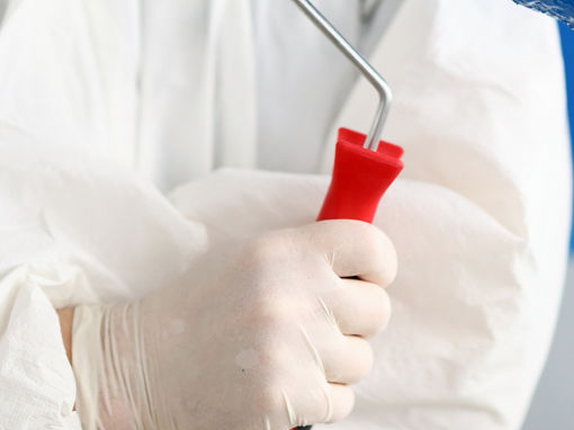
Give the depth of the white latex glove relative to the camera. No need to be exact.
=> 59 centimetres.
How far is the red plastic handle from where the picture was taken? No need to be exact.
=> 59 centimetres.
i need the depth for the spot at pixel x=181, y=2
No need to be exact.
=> 70 centimetres.
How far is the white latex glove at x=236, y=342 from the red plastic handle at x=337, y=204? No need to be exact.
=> 7 centimetres.
